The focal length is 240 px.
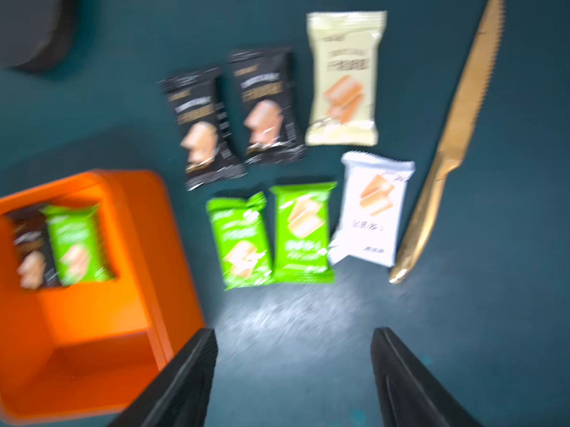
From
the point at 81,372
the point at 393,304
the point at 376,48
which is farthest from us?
the point at 81,372

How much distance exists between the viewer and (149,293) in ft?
0.641

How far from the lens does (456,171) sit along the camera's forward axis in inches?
7.79

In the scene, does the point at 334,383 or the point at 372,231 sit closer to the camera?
the point at 372,231

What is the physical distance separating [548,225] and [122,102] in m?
0.387

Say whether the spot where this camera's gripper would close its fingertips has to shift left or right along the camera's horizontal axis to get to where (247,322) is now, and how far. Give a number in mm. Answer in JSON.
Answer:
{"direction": "left", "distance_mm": 43}

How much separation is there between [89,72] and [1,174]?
0.151 m

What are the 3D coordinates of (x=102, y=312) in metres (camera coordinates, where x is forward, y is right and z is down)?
(0.262, -0.199, 0.101)

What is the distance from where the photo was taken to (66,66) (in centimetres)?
23.3

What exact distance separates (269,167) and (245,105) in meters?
0.052

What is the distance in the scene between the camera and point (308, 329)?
23.6 centimetres

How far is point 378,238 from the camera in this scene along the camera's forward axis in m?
0.204

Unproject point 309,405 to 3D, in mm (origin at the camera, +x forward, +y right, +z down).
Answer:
(247, 25, 183)

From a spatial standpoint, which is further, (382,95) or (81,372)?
(81,372)

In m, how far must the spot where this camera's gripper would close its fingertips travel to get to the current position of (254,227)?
0.129

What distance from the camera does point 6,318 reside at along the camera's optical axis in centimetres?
24.2

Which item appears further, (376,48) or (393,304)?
(393,304)

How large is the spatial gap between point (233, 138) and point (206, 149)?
2.7 centimetres

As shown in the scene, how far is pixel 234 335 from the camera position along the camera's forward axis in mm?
248

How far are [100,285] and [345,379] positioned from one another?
10.67 inches

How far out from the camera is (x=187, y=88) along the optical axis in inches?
7.99

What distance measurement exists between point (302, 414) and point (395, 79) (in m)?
0.308

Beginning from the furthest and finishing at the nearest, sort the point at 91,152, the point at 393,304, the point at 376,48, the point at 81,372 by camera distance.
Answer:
1. the point at 81,372
2. the point at 91,152
3. the point at 393,304
4. the point at 376,48

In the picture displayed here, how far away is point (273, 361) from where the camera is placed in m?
0.246

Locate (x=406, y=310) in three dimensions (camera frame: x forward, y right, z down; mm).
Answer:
(220, 111, 82)

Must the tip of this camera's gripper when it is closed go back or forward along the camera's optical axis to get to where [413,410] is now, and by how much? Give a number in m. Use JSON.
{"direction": "back", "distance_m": 0.029}

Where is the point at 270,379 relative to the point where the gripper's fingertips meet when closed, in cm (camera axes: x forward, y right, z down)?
(15.4, -2.0, 11.0)
